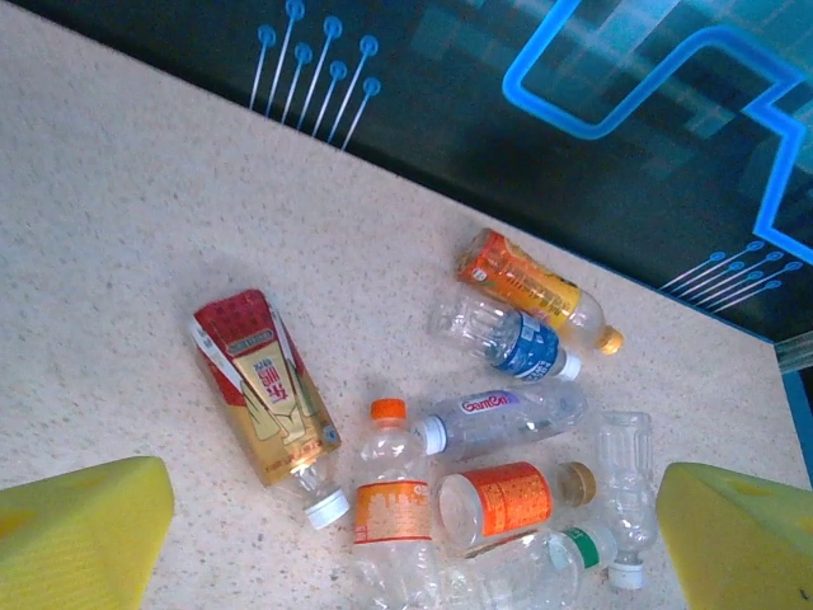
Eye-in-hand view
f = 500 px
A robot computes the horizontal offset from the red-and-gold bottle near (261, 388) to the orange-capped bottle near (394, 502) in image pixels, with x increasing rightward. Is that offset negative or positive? positive
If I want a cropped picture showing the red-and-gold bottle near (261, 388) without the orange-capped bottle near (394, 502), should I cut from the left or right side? right
